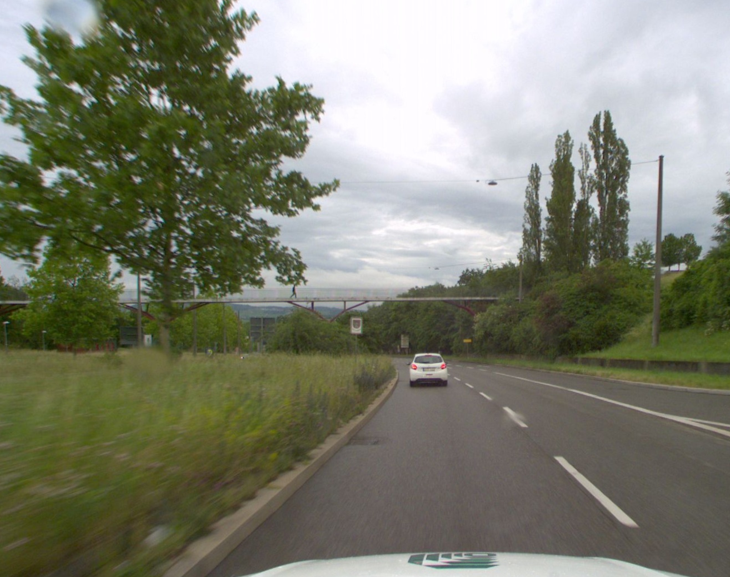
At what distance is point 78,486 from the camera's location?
3.66 meters

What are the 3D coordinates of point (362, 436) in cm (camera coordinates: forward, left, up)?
(992, 2, -273)

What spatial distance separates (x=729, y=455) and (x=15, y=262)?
544 inches

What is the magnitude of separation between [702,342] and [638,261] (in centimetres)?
2508

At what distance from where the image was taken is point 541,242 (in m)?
70.1

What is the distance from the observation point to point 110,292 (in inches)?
2027

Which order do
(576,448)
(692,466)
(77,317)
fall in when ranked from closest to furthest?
(692,466) → (576,448) → (77,317)

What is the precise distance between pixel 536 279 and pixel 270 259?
6831 centimetres

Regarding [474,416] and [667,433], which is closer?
[667,433]

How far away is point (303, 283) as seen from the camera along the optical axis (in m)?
14.0

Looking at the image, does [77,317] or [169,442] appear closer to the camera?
[169,442]

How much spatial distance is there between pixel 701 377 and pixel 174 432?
18.9 meters

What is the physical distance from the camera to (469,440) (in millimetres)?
8850

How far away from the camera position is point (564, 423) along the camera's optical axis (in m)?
10.4

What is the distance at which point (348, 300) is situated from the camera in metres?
67.9

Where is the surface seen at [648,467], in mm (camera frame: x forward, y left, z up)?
(6271, -3631, -2256)

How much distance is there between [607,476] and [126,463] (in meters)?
5.08

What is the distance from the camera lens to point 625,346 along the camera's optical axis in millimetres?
31742

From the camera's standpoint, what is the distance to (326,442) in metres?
8.38

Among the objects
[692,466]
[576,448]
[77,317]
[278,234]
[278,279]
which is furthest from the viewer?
[77,317]

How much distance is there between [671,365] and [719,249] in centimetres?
844

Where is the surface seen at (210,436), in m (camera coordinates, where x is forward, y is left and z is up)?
(5.61, 1.53, -1.49)

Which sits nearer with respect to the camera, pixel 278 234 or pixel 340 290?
pixel 278 234
